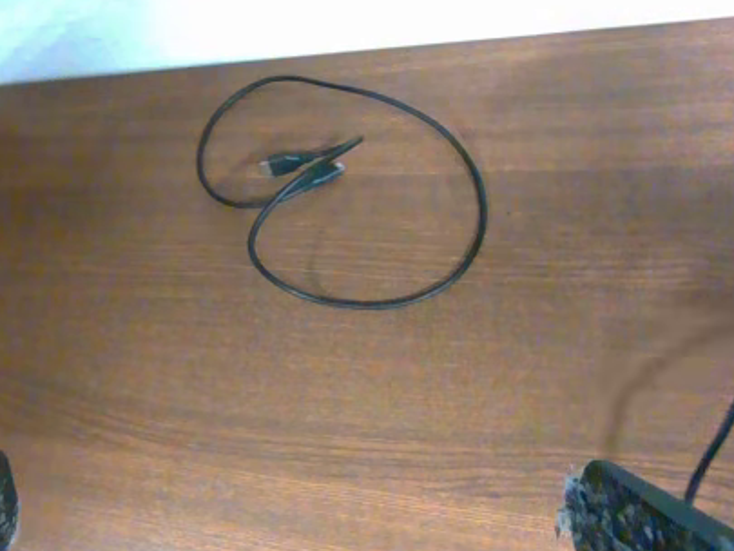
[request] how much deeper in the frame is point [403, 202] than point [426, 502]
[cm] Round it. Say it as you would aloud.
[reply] Nine centimetres.
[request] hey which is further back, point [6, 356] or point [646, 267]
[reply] Point [6, 356].
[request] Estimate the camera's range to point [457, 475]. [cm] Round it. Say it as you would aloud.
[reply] Forty-six centimetres.
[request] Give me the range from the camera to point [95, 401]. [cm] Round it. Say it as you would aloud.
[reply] Fifty-four centimetres.
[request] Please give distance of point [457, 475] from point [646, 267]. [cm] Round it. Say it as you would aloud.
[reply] Twenty-two centimetres.
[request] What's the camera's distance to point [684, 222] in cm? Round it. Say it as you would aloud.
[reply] Forty-nine centimetres.
